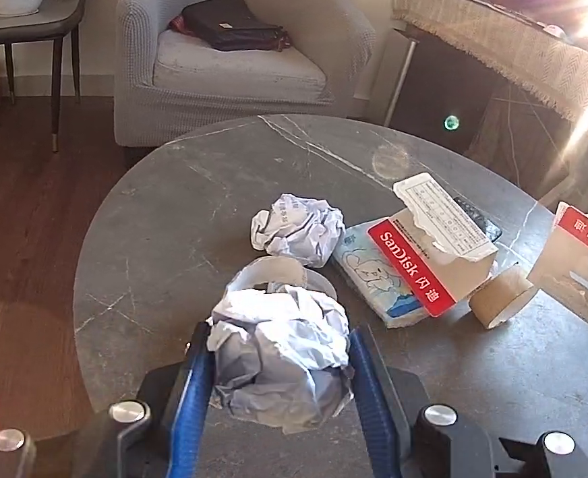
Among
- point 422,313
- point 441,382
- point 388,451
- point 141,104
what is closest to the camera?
point 388,451

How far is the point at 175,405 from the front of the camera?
0.081 meters

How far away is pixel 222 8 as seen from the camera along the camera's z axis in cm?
123.2

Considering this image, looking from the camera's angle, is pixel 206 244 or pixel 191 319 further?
pixel 206 244

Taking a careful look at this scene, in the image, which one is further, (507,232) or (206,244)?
(507,232)

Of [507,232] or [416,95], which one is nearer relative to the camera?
[507,232]

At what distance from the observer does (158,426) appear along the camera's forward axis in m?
0.075

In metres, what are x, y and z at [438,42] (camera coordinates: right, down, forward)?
(0.569, -0.759, 1.417)

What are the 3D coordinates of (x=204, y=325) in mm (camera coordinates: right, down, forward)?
(-25, 25, 113)

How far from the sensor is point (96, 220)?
258 mm

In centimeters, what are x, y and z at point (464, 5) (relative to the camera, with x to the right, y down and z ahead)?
(59.4, -79.9, 118.0)

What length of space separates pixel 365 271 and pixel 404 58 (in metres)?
1.471

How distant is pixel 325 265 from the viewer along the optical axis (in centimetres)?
28.0

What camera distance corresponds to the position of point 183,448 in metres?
0.075

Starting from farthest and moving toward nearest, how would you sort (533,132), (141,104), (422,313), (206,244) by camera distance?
1. (533,132)
2. (141,104)
3. (206,244)
4. (422,313)

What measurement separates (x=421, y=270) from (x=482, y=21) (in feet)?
4.088

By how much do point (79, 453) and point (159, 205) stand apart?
238mm

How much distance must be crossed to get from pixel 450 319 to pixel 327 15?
3.667 feet

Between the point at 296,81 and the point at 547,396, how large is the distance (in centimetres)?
102.8

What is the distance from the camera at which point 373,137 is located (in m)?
0.456

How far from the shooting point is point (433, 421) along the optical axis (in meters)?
0.076

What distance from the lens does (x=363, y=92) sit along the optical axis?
1.777 metres

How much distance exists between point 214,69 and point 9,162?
741mm
